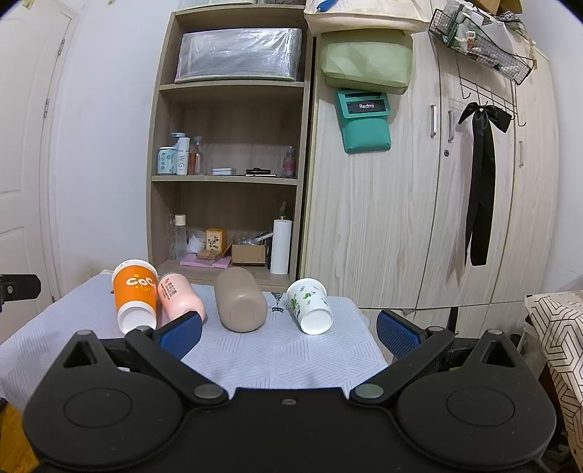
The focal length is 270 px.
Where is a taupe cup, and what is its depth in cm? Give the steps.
Position in the image: (241, 304)
Edges: (218, 309), (260, 290)
Size in the image = sqrt((260 - 218)^2 + (309 - 290)^2) = 46 px
True size: about 7.0 cm
Distance from the camera = focal length * true size / size in the image = 270 * 7.0 / 46 = 41.1 cm
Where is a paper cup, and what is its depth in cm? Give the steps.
Position in the image: (306, 294)
Edges: (292, 311), (327, 302)
Size in the image = sqrt((327 - 292)^2 + (311 - 302)^2) = 36 px
True size: about 5.7 cm
Distance from the camera = focal length * true size / size in the image = 270 * 5.7 / 36 = 42.8 cm
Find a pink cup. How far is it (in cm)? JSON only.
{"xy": [177, 294], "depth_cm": 38.3}
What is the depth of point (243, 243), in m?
0.980
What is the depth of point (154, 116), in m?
0.705
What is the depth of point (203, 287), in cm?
55.4
